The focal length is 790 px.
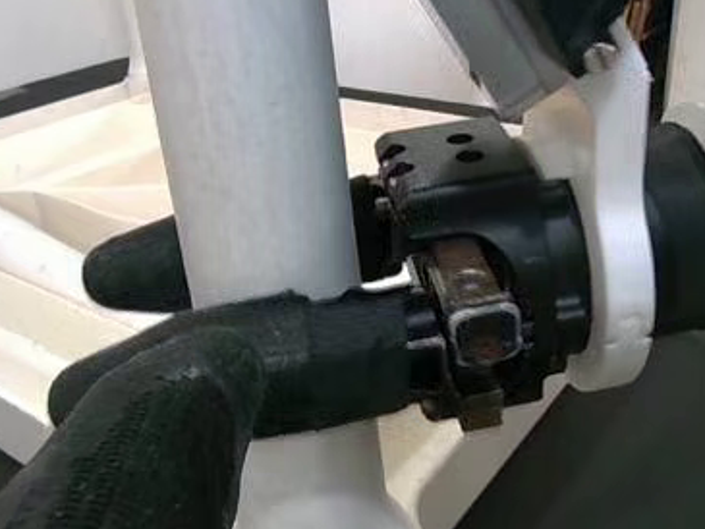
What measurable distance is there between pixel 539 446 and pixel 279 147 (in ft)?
0.694

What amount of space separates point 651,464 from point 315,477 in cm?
17.8

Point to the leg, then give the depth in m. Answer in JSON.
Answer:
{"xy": [236, 82], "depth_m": 0.144}

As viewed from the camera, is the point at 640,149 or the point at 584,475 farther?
the point at 584,475

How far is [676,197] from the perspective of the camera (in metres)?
0.160

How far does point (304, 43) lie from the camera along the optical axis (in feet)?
0.480

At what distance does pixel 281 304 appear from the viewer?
0.154 meters

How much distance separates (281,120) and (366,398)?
55 mm

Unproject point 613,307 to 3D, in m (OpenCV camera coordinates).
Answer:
(0.052, 0.009, 0.151)

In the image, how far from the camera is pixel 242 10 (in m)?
0.140

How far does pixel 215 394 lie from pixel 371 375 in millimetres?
66

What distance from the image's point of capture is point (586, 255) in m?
0.154

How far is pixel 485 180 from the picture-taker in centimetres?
15.9

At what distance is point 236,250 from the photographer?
0.510 ft

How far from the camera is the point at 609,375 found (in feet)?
0.530

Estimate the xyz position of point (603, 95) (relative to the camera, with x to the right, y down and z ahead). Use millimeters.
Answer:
(46, -31, 141)

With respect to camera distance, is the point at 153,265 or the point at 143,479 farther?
the point at 153,265

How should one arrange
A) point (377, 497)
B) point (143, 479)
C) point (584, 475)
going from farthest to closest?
1. point (584, 475)
2. point (377, 497)
3. point (143, 479)
